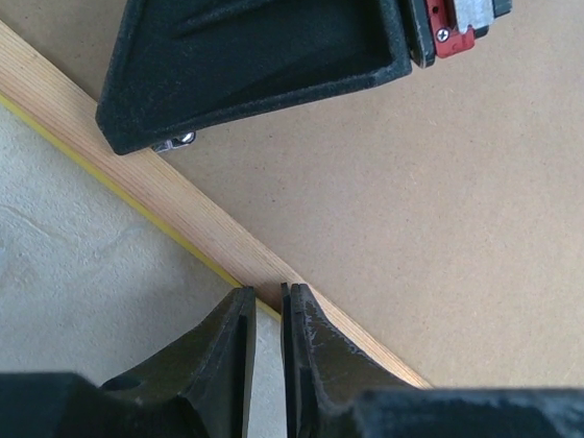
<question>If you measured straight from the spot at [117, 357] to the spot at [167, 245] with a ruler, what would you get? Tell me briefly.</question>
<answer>Looks like 1.5 inches.</answer>
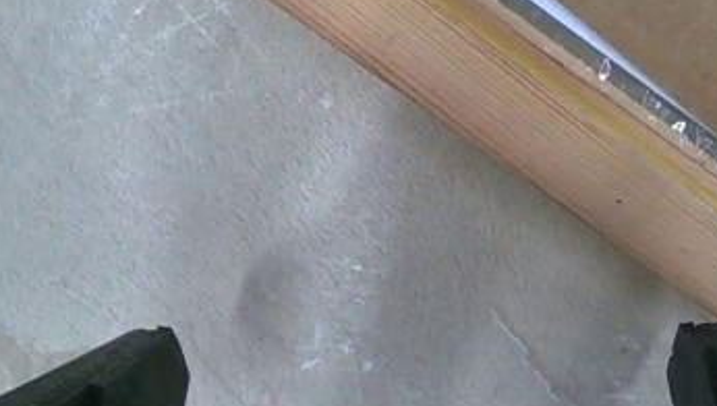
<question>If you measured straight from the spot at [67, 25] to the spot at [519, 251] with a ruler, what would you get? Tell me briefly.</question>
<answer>Looks like 3.5 inches.</answer>
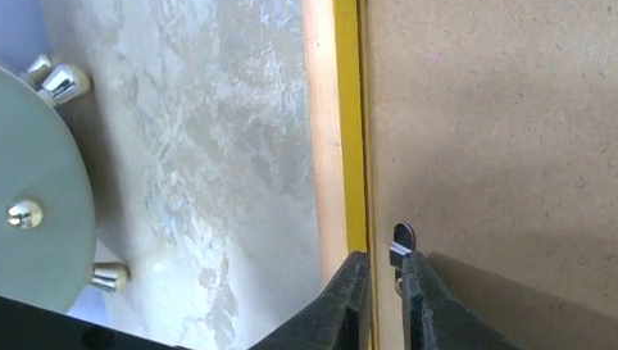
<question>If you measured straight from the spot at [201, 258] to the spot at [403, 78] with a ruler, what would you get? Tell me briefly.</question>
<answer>Looks like 8.2 inches.</answer>
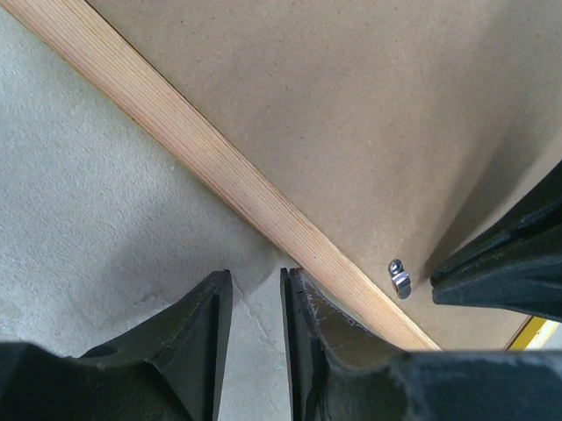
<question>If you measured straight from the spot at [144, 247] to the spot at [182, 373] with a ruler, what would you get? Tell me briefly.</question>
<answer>Looks like 2.7 inches.</answer>
